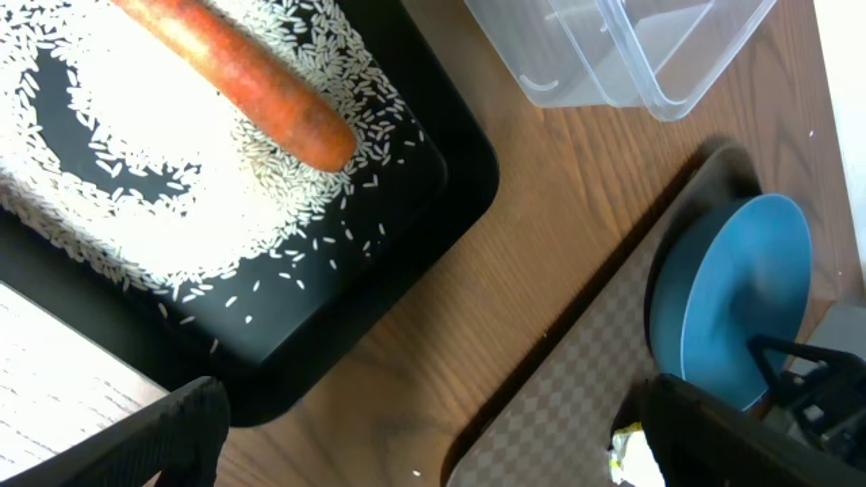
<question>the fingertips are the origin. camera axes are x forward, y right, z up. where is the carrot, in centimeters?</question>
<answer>[9.3, -6.8, 9.6]</answer>
